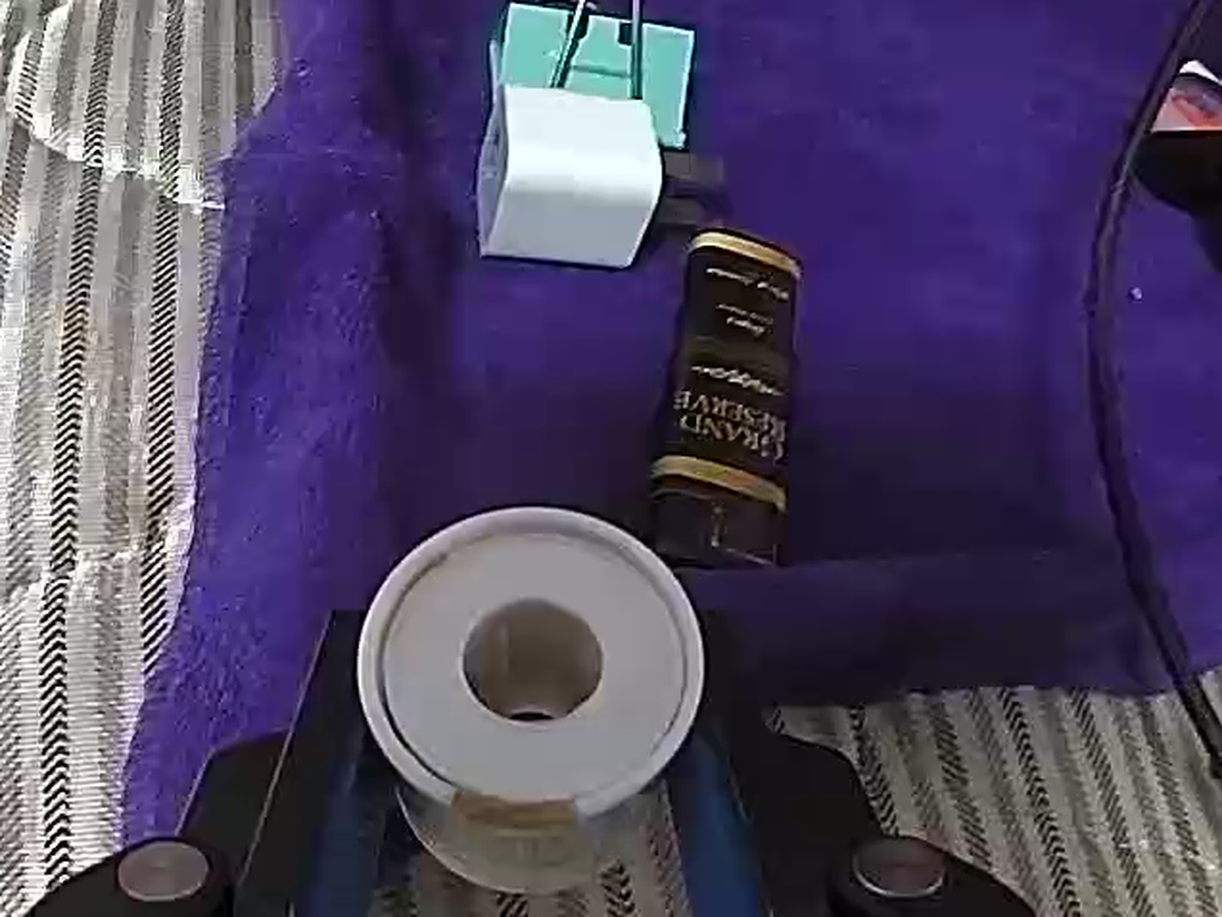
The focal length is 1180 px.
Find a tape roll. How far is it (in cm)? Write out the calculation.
Position in the image: (526, 655)
Endpoints: (370, 609), (663, 769)
Apparent span = sqrt((663 - 370)^2 + (769 - 609)^2) = 334 px
Real span ≈ 2.8 cm
Depth = focal length * real span / apparent span = 1180 * 2.8 / 334 = 9.9 cm
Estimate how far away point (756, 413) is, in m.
0.20
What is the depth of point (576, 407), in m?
0.20
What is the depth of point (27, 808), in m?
0.15
